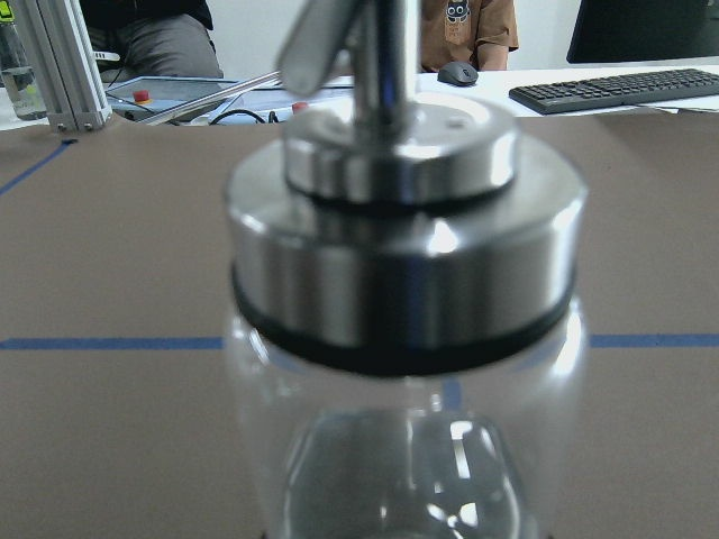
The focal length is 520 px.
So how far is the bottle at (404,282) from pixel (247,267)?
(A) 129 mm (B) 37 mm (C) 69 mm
(C) 69 mm
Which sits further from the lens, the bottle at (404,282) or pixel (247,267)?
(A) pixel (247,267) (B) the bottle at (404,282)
(A) pixel (247,267)
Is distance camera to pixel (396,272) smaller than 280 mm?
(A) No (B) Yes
(B) Yes
